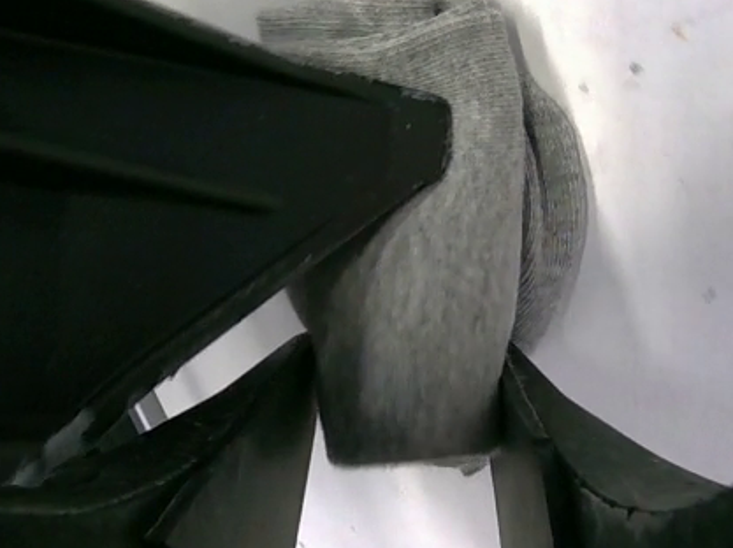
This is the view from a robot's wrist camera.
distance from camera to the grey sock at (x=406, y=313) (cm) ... 12
